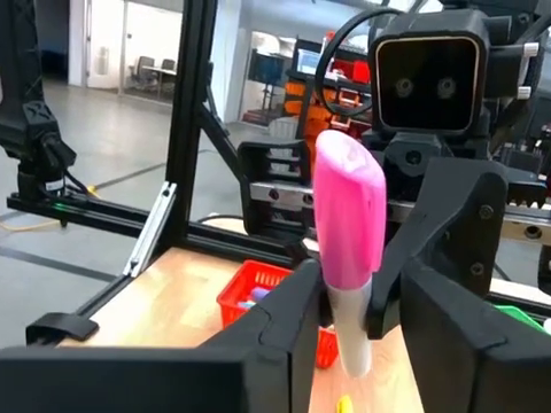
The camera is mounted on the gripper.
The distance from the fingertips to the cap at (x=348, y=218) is 0.038 m.
